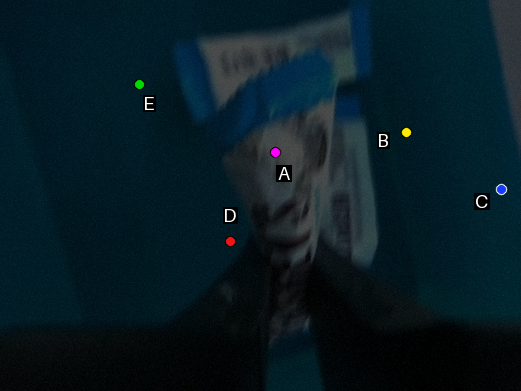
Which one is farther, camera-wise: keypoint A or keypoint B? Probably keypoint B.
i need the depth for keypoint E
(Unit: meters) About 0.159m from the camera.
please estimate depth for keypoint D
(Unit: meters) Close to 0.169m.
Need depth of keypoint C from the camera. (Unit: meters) It's roughly 0.129m from the lens.
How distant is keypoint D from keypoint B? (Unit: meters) 0.100m
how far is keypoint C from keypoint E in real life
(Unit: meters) Approximately 0.154m.
